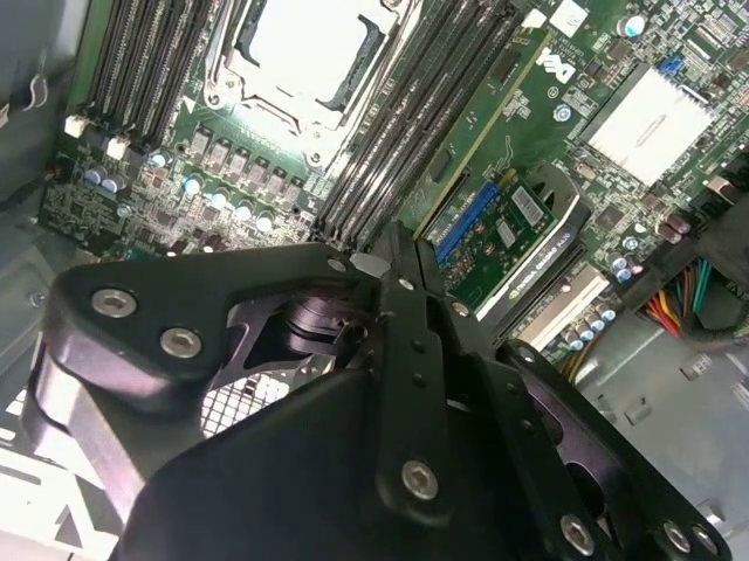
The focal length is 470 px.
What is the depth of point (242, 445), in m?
0.065
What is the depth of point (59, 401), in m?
0.073
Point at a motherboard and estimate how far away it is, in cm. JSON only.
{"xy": [544, 137], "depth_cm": 23.2}
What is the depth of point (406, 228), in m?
0.168
